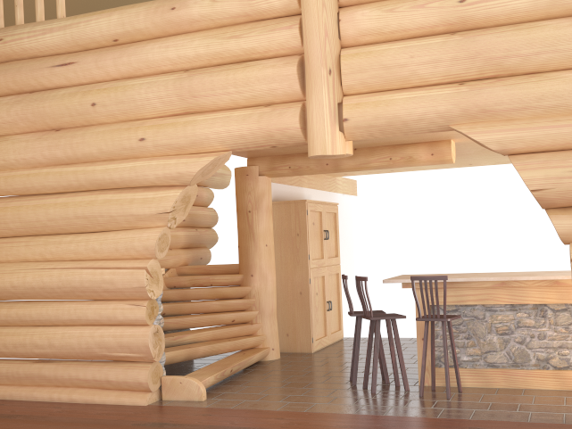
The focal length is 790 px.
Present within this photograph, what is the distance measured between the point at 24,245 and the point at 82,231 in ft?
2.63

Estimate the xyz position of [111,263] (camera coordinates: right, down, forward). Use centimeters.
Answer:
(-198, 56, 888)

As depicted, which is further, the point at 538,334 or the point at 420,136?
the point at 420,136

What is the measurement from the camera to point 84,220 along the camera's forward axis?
9.04 metres

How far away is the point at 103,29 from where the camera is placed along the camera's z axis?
29.3 ft

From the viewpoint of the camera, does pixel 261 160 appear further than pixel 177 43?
Yes

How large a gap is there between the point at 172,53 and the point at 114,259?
2412mm

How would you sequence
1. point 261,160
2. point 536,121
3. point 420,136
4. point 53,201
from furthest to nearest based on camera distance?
point 261,160
point 420,136
point 53,201
point 536,121

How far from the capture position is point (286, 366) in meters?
11.1

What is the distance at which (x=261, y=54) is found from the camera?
27.6 feet

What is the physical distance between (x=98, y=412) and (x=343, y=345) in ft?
18.5

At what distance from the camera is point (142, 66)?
28.9 ft

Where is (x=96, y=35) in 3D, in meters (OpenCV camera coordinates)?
(-2.16, -2.04, 9.00)

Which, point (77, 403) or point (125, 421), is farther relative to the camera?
point (77, 403)

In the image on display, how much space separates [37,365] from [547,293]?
5.92m

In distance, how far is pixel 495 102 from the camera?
7480mm

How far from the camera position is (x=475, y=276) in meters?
9.40

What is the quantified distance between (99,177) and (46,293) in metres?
1.53

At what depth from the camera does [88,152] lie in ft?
29.4

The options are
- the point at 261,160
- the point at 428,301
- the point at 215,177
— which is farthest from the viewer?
the point at 215,177

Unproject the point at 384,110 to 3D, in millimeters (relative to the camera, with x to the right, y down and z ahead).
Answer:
(944, -1007, 7817)

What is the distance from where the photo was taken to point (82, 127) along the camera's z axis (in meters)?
9.10

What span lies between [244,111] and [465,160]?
6656mm
